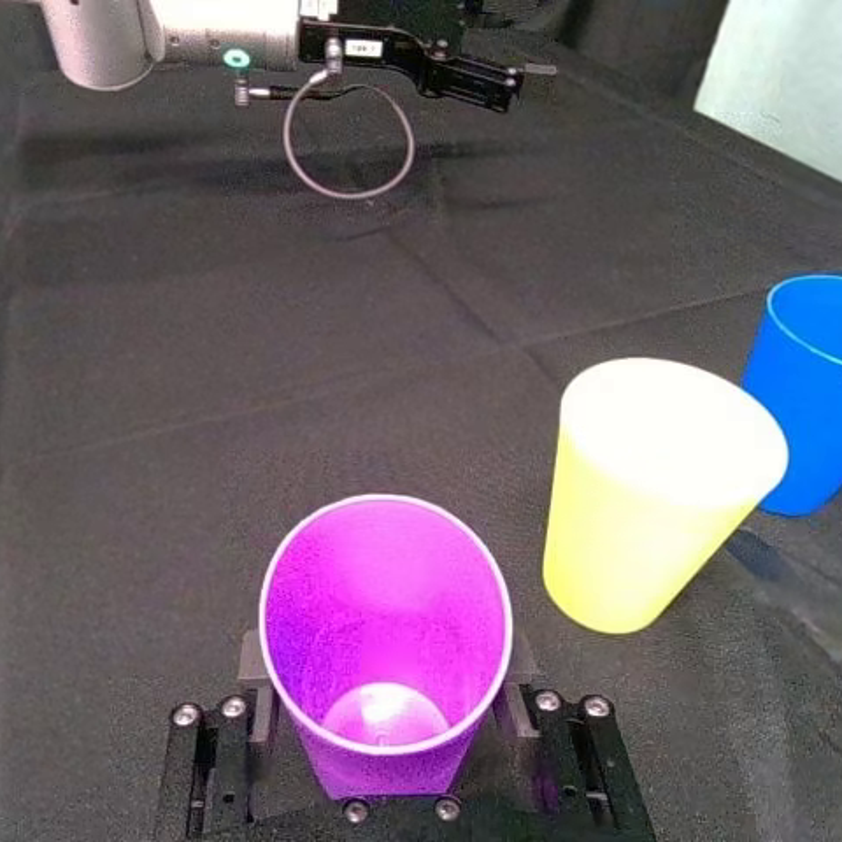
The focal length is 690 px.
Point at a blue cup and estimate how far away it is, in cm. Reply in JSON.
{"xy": [834, 385], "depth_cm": 23.2}
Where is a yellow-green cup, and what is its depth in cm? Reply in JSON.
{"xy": [670, 455], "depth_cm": 20.7}
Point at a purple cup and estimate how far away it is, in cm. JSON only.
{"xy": [386, 613], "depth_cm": 18.8}
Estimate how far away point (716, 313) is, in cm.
39.2
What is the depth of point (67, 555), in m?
0.272
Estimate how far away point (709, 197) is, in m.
0.501
